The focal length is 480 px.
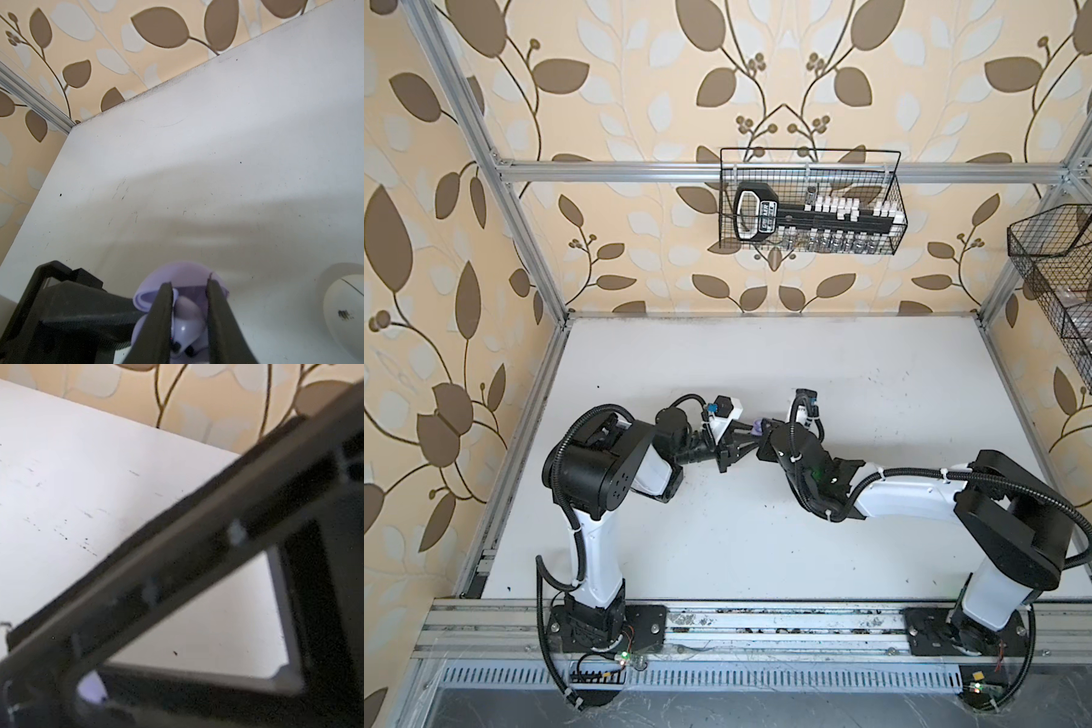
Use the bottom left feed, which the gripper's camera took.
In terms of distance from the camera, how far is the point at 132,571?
7.3 cm

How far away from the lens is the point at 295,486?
0.226ft

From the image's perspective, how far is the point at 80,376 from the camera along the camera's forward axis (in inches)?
27.72

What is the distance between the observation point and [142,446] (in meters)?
0.576

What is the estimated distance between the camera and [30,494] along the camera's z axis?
39.9 cm

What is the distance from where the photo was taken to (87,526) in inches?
15.14

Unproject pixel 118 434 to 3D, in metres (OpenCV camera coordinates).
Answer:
(-0.082, -0.127, 0.591)

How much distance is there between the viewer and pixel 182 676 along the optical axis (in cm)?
9.9

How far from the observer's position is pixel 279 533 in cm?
7.0

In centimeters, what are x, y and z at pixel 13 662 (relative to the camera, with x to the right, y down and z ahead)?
(-2.8, 1.8, 7.6)

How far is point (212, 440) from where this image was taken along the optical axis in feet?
2.395
